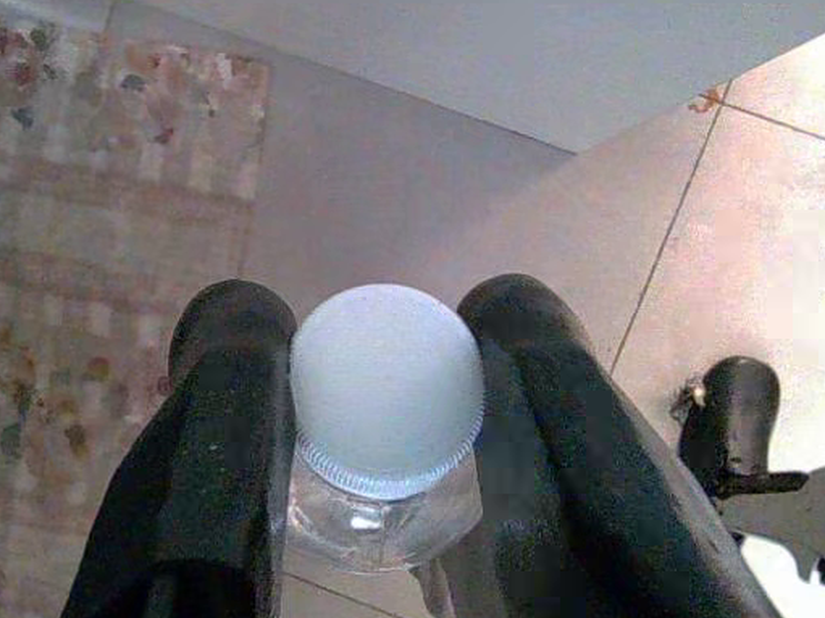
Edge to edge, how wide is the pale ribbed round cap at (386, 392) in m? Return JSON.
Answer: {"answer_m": 0.024}
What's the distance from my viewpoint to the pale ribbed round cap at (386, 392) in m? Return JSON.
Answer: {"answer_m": 0.083}
